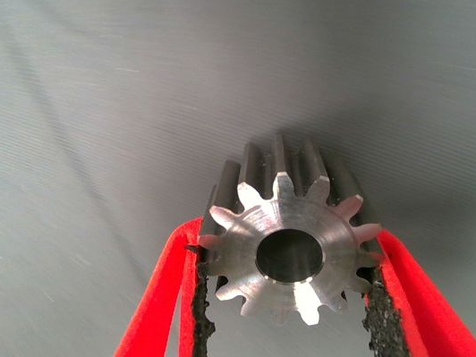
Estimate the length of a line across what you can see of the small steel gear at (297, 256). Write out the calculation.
Physical size: about 4.3 cm
Edges: (224, 172), (342, 308)
Size in the image = sqrt((342 - 224)^2 + (308 - 172)^2) = 180 px
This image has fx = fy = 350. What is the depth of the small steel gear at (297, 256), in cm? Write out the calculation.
Depth = focal length * physical size / size in the image = 350 * 4.3 / 180 = 8.4 cm
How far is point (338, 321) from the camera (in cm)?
13.6
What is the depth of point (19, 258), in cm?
13.5
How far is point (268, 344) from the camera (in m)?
0.145
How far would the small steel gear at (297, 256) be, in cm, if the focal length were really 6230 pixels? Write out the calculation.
Depth = focal length * physical size / size in the image = 6230 * 4.3 / 180 = 148.8 cm
